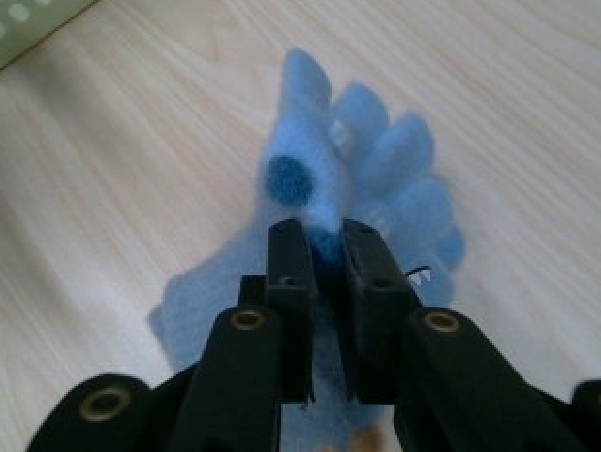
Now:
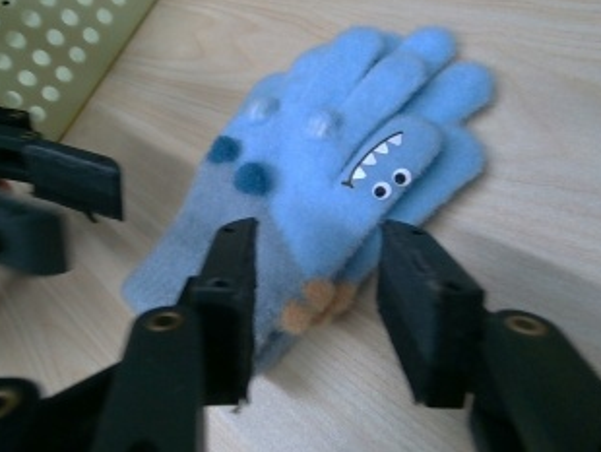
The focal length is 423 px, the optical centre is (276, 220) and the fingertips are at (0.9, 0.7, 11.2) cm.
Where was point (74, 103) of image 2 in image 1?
[18, 46]
